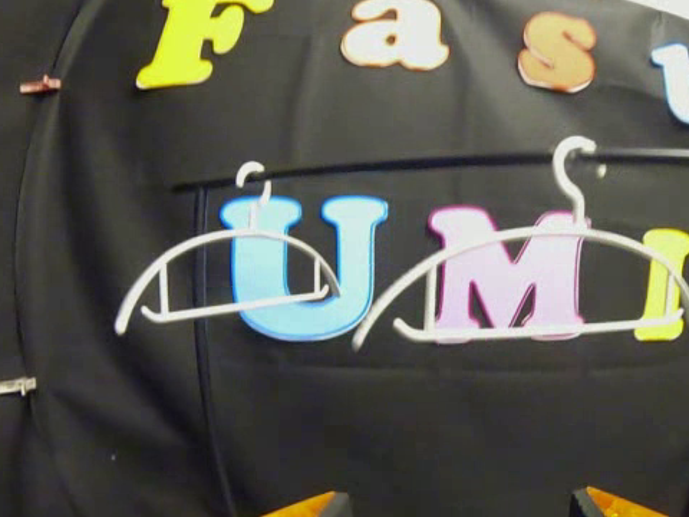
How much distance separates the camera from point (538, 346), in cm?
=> The camera is 86.3 cm from point (538, 346).
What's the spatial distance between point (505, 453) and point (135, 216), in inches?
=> They're about 38.1 in apart.
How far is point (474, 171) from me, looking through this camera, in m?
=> I'd say 0.897 m.
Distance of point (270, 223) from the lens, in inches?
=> It's 35.8 in away.
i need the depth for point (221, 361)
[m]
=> Around 0.881 m.
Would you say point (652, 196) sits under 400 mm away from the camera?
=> No
